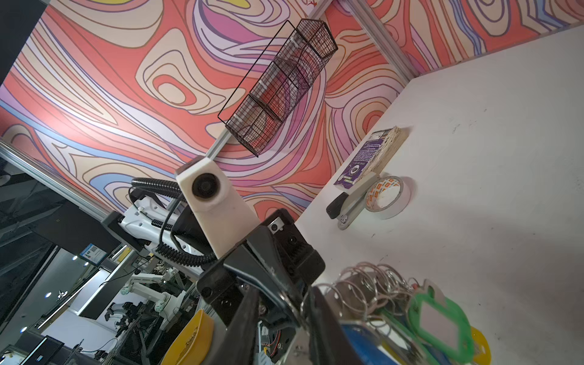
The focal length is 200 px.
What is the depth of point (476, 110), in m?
0.402
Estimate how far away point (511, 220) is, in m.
0.255
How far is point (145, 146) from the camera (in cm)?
67.3
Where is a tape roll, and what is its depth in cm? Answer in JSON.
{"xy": [388, 194], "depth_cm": 43.1}
